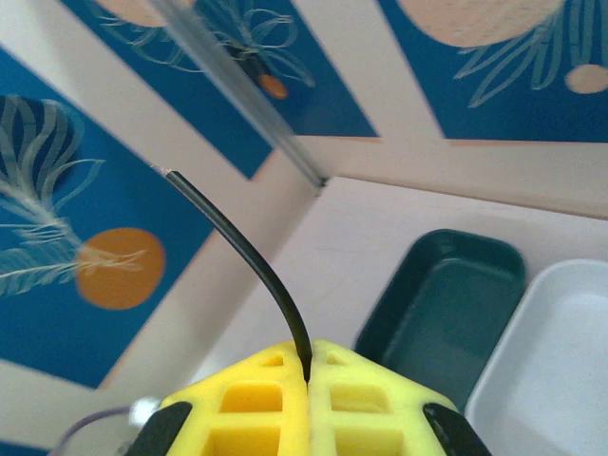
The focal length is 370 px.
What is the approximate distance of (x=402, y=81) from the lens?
0.50m

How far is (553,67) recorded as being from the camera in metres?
0.37

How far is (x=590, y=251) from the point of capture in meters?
0.47

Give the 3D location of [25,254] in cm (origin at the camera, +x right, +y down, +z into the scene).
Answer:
(-45.3, 4.3, 60.5)

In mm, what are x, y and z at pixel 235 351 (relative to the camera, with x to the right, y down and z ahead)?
(-133, 246, 740)

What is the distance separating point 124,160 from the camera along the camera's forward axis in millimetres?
669

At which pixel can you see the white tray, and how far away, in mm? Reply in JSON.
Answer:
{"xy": [560, 351], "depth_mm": 424}

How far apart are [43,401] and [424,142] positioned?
79.7 cm

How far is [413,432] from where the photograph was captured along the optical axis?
0.187 feet

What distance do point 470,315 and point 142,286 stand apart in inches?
23.23

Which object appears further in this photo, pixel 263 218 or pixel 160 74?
pixel 263 218

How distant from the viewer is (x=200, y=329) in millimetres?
830

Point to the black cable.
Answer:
(258, 258)

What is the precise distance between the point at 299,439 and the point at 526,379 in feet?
1.56

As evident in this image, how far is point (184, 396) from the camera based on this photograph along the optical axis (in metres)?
0.07

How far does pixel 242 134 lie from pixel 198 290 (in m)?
0.35

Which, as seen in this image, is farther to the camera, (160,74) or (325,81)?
(160,74)

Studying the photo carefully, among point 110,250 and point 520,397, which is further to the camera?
point 110,250

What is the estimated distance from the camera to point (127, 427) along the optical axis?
77.4 centimetres
